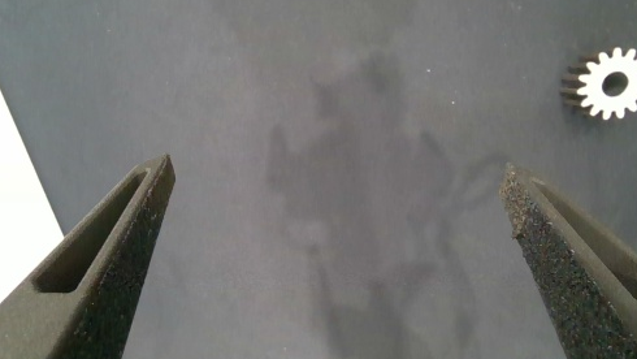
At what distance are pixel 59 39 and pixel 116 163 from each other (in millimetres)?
102

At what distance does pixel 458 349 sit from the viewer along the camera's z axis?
351 millimetres

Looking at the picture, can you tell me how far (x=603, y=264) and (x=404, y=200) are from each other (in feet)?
0.752

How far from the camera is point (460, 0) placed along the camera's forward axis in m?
0.286

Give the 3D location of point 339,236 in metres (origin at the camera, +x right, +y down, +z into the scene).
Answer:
(0.017, 0.045, 0.336)

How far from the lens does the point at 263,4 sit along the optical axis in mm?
296

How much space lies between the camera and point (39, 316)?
6.8 centimetres

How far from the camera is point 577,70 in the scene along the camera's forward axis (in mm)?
283

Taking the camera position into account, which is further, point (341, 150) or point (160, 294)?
point (160, 294)

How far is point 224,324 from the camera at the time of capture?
0.365 m

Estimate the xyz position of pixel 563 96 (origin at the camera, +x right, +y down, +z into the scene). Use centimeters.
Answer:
(16.8, -5.7, 29.6)

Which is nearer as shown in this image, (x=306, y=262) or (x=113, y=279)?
(x=113, y=279)

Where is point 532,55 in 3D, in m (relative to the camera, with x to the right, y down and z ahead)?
(0.144, -0.084, 0.291)

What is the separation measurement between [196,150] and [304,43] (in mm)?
116

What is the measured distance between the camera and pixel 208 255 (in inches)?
13.76

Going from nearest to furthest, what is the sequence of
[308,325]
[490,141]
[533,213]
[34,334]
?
[34,334]
[533,213]
[490,141]
[308,325]

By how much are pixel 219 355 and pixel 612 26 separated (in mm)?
393

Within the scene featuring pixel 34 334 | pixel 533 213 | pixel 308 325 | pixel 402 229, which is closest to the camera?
pixel 34 334

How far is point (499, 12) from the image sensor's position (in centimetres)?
28.6

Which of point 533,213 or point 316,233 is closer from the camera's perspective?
point 533,213

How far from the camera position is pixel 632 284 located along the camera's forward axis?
0.293 ft

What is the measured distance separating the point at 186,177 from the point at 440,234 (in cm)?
20.4
